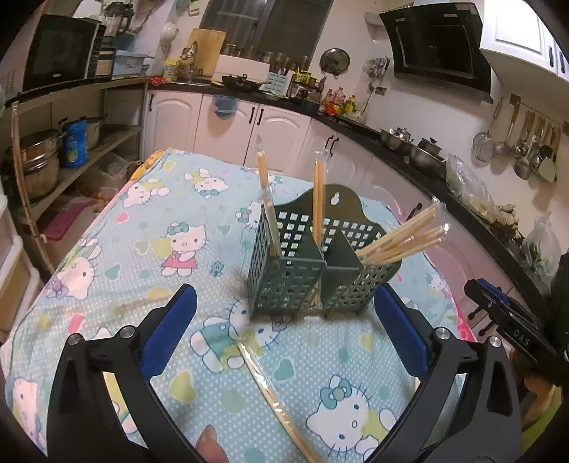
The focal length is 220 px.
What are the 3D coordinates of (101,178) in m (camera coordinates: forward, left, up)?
(0.847, 0.977, 0.261)

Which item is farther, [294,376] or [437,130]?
[437,130]

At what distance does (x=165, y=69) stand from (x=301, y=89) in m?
1.249

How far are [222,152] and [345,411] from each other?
5.356 ft

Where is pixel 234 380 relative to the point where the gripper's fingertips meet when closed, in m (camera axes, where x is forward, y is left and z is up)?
(0.051, 0.051, -0.122)

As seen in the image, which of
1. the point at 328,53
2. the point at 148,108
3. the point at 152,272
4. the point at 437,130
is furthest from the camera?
the point at 328,53

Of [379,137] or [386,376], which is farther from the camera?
[379,137]

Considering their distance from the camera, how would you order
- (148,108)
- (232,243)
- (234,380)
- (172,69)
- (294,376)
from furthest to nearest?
1. (172,69)
2. (148,108)
3. (232,243)
4. (294,376)
5. (234,380)

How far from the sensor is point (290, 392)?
0.606 ft

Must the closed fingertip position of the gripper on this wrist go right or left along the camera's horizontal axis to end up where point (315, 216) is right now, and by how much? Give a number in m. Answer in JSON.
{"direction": "right", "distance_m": 0.036}

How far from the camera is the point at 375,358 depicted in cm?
24.1

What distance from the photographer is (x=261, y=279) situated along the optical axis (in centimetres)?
21.7

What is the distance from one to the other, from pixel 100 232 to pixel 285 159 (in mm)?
1528

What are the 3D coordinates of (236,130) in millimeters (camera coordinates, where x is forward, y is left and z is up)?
(1436, 338, 685)

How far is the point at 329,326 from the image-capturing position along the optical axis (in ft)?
0.892

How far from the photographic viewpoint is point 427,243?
0.216 meters

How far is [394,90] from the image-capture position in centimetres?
136.3

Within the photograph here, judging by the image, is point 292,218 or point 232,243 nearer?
point 292,218

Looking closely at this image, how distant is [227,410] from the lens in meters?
0.151

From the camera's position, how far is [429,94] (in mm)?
1039

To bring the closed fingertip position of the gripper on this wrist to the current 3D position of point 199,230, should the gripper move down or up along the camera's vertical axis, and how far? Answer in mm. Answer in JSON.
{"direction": "up", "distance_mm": 30}

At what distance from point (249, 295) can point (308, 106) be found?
181.0cm

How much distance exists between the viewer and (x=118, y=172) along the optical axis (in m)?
0.935

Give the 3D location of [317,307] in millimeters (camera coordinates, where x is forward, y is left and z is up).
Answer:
(275, -45, -107)

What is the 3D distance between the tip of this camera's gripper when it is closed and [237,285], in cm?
17.3

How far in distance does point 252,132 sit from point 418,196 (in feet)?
4.001

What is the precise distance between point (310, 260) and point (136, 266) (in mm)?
231
